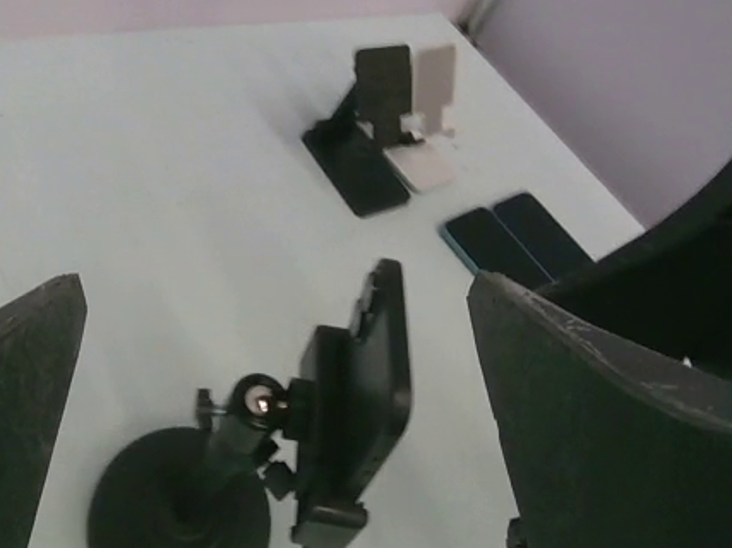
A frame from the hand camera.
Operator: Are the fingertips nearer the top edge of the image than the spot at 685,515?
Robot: yes
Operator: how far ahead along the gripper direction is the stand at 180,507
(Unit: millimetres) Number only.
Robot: 29
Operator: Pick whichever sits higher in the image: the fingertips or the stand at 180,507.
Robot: the fingertips
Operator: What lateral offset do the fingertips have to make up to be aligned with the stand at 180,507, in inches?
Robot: 2.4 left
